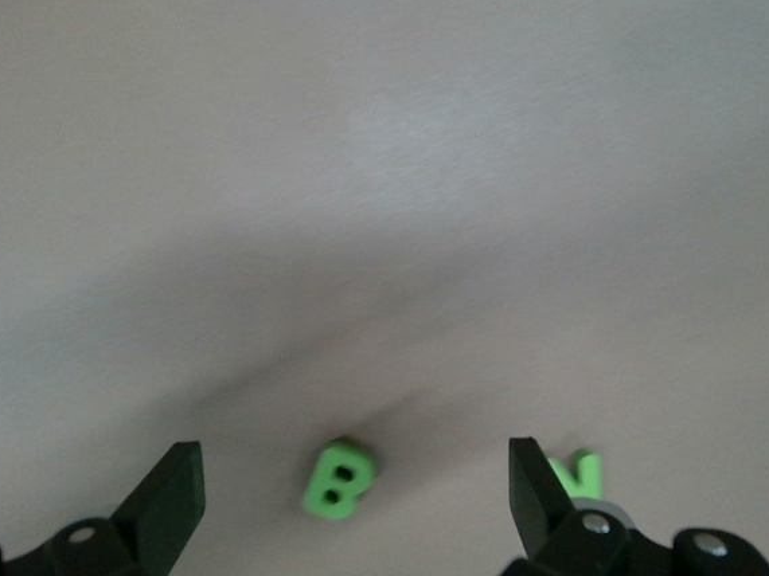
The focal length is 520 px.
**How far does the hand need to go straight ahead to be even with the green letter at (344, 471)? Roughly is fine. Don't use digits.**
Six centimetres

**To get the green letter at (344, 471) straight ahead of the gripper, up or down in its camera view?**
Down

